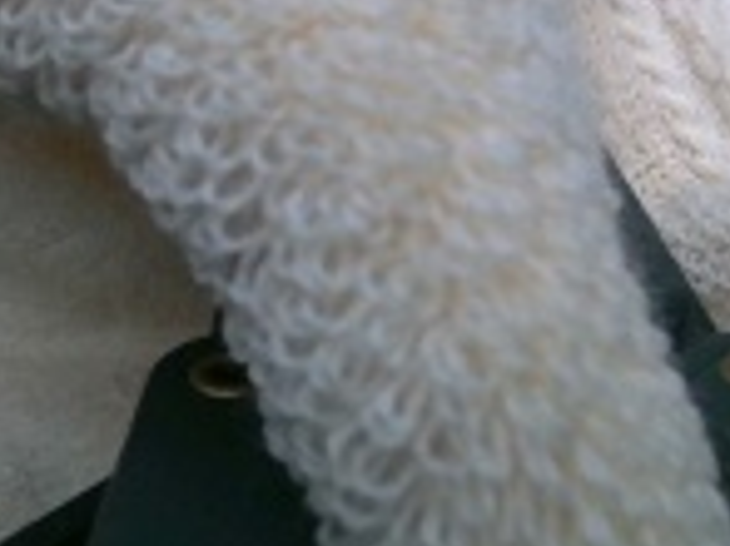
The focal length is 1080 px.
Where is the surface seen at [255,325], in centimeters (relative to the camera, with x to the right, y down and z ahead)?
(-0.7, 0.3, 7.1)

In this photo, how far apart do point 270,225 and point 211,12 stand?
0.051 ft

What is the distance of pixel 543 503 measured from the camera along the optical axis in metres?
0.065

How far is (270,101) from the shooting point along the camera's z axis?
0.071m

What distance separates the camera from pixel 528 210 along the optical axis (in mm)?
70

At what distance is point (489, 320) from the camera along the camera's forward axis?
6.7 cm

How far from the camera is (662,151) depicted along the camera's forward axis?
128 mm

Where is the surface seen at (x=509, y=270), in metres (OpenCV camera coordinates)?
(0.009, 0.000, 0.068)

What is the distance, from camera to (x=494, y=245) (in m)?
0.069

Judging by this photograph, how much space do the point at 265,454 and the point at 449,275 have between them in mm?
18

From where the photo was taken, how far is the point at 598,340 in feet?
0.225

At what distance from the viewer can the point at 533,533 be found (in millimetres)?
65

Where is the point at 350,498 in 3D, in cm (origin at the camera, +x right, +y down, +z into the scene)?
(-0.1, 1.4, 6.8)

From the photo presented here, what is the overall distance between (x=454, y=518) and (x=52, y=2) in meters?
0.044

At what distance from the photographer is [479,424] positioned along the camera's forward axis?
0.216 ft
